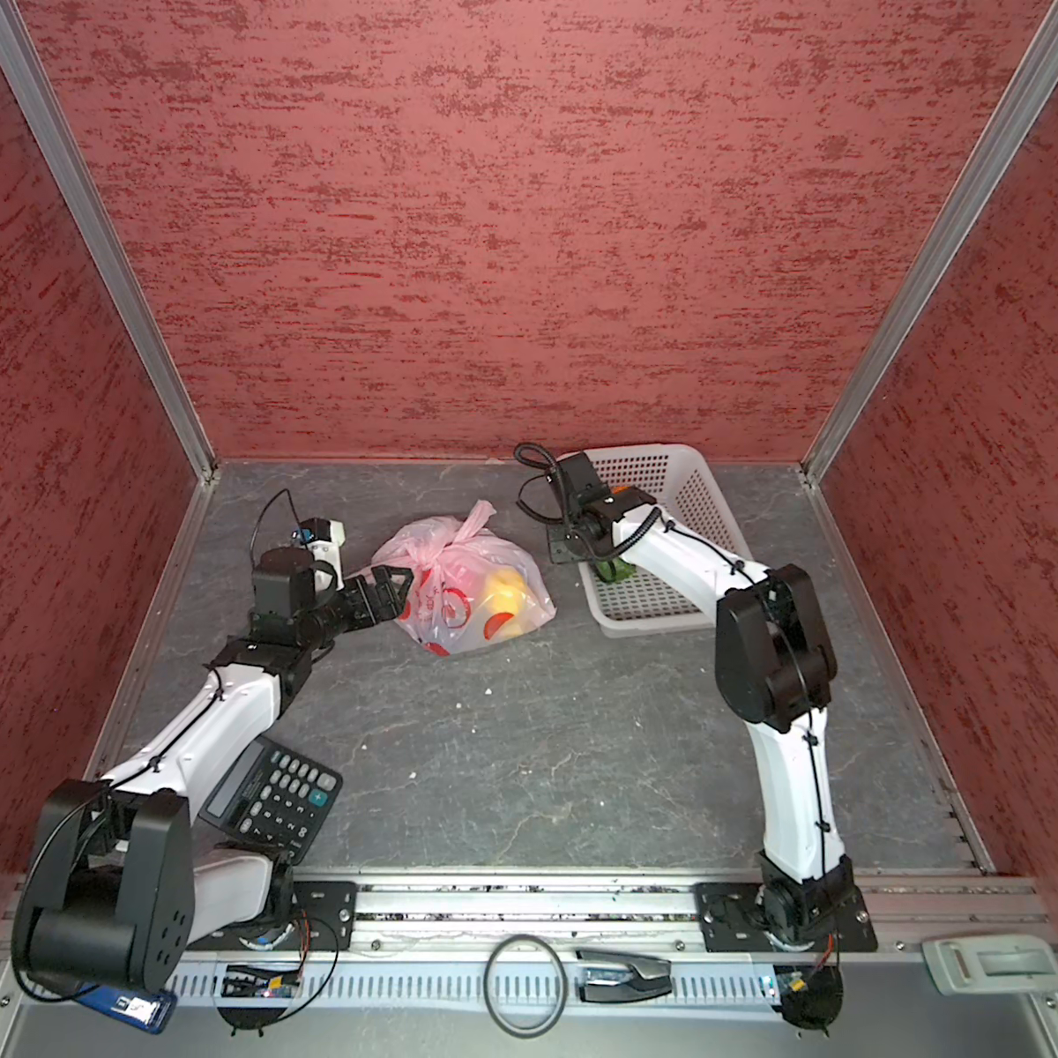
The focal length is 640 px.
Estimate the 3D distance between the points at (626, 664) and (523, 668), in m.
0.16
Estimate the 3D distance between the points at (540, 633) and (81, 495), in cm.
69.3
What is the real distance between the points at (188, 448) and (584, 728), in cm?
88.0
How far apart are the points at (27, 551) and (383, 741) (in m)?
0.51
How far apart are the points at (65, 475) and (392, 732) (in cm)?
56.5
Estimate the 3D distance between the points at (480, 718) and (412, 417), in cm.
56.6
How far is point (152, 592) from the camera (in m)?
1.10
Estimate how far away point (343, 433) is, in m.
1.22
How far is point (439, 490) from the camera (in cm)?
120.4
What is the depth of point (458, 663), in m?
0.97
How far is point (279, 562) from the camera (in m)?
0.68
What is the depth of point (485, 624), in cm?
93.5
